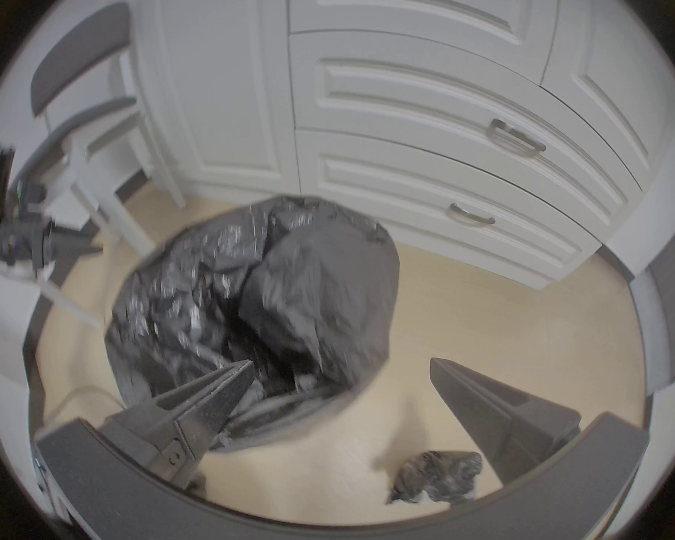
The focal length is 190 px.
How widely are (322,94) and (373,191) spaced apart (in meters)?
0.218

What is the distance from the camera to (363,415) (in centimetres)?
29.7

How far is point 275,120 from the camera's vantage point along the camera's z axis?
0.317 m

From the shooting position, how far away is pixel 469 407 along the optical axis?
5.8 centimetres

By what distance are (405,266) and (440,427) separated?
1.208ft

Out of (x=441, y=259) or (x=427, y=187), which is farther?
(x=441, y=259)

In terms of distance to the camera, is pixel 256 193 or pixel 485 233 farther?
pixel 256 193

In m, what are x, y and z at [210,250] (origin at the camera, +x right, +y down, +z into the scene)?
(-0.135, -0.020, 0.181)

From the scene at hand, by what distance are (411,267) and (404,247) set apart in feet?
0.208

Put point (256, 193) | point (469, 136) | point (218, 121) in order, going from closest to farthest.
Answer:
point (469, 136) < point (218, 121) < point (256, 193)

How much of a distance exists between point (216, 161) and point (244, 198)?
0.146 meters

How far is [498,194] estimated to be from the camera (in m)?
0.289

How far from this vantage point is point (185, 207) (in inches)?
23.02

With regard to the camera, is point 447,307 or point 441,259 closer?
point 447,307

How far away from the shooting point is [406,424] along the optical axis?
0.286m

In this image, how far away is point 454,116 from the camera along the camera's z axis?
0.222m

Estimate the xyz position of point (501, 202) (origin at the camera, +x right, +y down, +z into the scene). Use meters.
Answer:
(0.327, -0.134, 0.298)

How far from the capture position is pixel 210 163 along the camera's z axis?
0.456m

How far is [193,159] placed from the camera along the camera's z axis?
1.489ft

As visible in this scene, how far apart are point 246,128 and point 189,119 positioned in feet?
0.651

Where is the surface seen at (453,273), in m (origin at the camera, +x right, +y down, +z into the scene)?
(0.309, 0.009, 0.463)

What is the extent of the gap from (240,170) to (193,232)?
1.236 feet

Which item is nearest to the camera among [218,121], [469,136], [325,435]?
[469,136]
